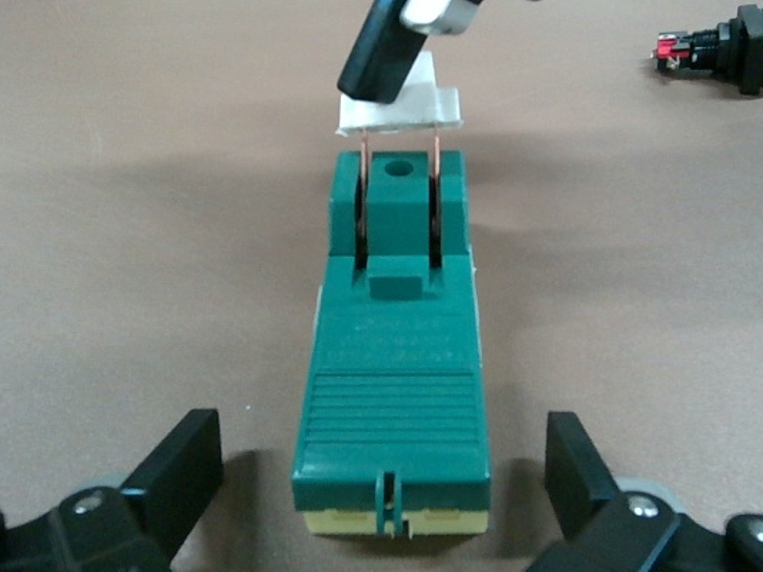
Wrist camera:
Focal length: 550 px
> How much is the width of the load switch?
0.042m
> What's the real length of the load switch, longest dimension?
0.109m
